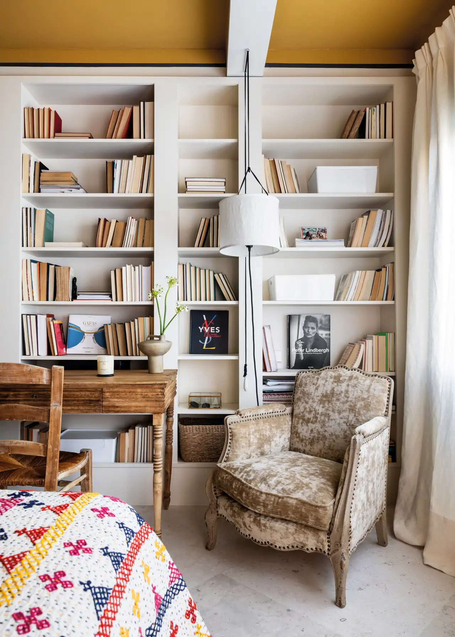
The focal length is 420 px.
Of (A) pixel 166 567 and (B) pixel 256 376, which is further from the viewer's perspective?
(B) pixel 256 376

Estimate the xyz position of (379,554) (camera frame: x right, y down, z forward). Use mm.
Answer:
(741, 1147, 2031)

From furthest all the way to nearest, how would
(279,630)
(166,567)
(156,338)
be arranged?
(156,338)
(279,630)
(166,567)

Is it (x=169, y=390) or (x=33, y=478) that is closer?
(x=33, y=478)

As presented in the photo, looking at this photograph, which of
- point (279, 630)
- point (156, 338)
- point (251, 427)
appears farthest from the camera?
point (156, 338)

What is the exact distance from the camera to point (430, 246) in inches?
87.2

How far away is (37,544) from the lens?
747 mm

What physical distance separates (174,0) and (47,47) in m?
1.00

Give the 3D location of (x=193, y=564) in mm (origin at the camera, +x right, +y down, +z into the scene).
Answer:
(-159, 1138, 1931)

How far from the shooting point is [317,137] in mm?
2926

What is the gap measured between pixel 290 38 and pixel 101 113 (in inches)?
52.7

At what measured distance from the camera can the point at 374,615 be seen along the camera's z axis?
1592mm

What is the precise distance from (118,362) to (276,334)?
3.50ft

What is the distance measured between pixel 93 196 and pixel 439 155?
76.8 inches

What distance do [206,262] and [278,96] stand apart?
1.20 meters

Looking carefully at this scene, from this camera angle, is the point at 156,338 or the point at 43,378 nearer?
the point at 43,378

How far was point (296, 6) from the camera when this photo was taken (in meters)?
2.32

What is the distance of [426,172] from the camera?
7.61 feet

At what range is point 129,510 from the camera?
1008 millimetres

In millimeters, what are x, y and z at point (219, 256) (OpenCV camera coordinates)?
(-55, -421, 2852)

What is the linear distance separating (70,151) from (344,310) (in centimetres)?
213

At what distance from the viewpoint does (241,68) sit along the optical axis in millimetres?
2549

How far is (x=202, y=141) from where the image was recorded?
102 inches
